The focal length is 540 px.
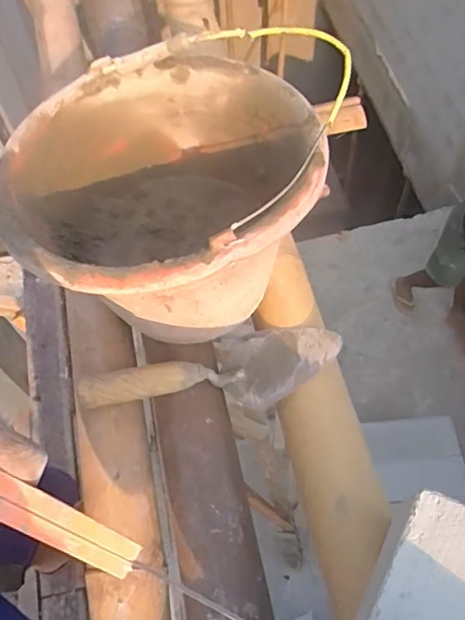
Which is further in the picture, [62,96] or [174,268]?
[62,96]

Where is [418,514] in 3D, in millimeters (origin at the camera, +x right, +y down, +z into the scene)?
(145, 160, 405)

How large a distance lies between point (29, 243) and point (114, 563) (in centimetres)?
27.0

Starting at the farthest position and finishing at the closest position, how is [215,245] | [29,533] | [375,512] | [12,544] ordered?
[12,544] > [375,512] > [215,245] > [29,533]

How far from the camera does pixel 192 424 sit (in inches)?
22.23

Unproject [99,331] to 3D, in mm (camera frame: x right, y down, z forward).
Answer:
(-150, 25, 616)

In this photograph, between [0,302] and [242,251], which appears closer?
[242,251]

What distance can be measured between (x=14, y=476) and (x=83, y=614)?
948mm

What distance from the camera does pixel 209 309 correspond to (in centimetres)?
53.4

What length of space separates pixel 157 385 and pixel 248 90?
12.33 inches

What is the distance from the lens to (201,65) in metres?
0.558

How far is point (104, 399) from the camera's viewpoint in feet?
1.811

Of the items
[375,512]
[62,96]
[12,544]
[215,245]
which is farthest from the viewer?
[12,544]

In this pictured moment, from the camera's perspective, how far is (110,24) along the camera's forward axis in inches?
37.01

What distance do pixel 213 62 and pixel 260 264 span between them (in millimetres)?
213

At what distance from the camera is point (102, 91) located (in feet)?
1.835

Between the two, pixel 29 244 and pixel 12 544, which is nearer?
pixel 29 244

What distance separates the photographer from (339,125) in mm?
777

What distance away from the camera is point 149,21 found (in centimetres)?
91.4

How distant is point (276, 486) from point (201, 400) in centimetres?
136.0

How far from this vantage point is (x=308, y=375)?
0.582 meters

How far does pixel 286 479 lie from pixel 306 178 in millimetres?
1528

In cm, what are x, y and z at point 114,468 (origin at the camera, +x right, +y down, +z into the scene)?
(-11.9, 16.2, 54.3)
